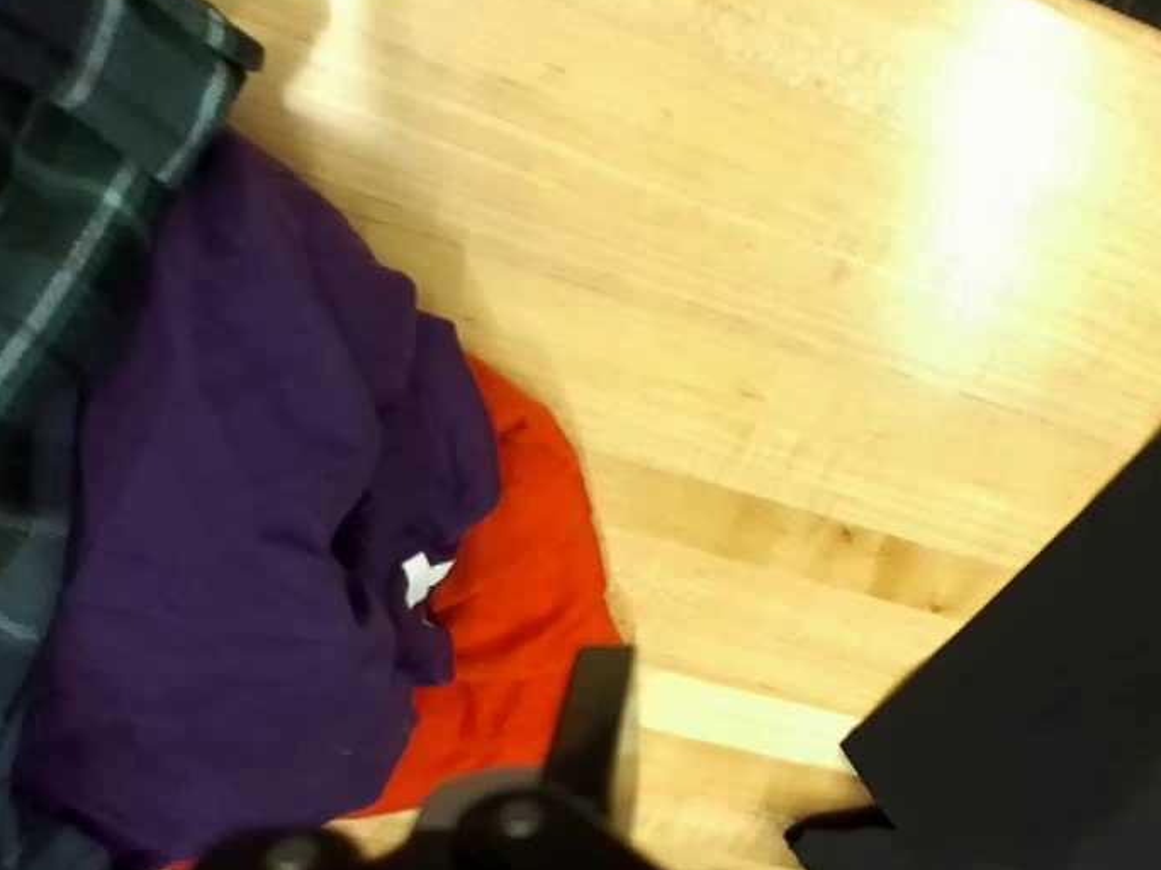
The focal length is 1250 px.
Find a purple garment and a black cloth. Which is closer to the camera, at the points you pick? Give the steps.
Purple garment: pixel (284, 435), depth ≈ 31.0 cm
Black cloth: pixel (1099, 842), depth ≈ 49.1 cm
Comparison: 31.0 < 49.1
Closer: purple garment
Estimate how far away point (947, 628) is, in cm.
47.3
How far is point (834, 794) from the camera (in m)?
0.506
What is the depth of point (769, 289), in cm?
39.9
